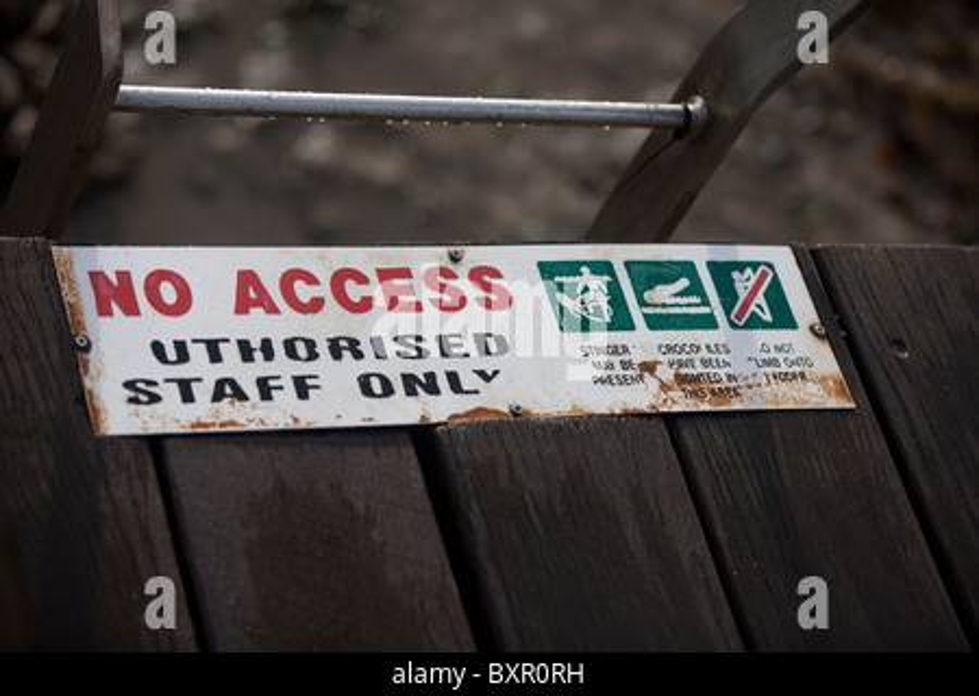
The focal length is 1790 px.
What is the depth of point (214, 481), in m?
1.151
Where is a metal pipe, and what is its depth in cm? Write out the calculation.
Location: (405, 107)
Opposite edges: (118, 98), (697, 116)
Size in the image = √((697 − 118)² + (116 − 98)²) = 579 px
Real size ≈ 44.0 cm
Distance from the camera = focal length × real size ÷ size in the image = 1790 × 44.0 ÷ 579 = 136.0 cm
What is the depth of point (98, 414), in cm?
114.4
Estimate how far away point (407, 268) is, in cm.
127.3
